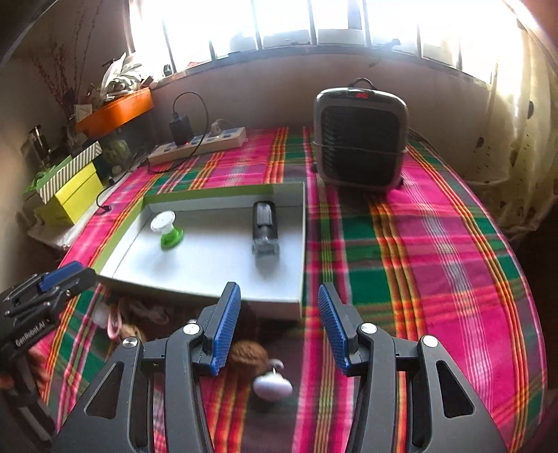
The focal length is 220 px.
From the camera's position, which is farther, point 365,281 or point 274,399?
point 365,281

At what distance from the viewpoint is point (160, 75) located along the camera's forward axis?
1.543 feet

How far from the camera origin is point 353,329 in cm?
7.5

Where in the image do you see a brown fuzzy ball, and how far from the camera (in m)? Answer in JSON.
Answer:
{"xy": [246, 355], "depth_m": 0.127}

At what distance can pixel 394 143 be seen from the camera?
20.2cm

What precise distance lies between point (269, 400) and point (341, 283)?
11.6cm

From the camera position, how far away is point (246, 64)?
16.69 inches

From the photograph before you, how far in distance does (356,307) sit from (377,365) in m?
0.11

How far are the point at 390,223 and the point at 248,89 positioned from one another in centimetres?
49.0

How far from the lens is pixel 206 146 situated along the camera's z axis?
434 mm

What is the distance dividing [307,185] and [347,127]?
10.4 cm

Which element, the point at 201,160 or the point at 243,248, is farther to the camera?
the point at 201,160

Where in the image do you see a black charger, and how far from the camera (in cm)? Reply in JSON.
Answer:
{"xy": [181, 129], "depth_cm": 42.7}

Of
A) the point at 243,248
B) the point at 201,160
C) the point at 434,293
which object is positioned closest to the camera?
the point at 434,293

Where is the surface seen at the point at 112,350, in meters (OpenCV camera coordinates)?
(-0.171, 0.120, 0.148)

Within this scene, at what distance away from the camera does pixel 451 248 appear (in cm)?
18.3

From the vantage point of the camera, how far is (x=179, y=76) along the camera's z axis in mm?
460

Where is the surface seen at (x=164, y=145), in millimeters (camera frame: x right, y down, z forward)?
(-308, -239, 491)

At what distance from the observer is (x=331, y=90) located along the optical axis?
20.6 cm
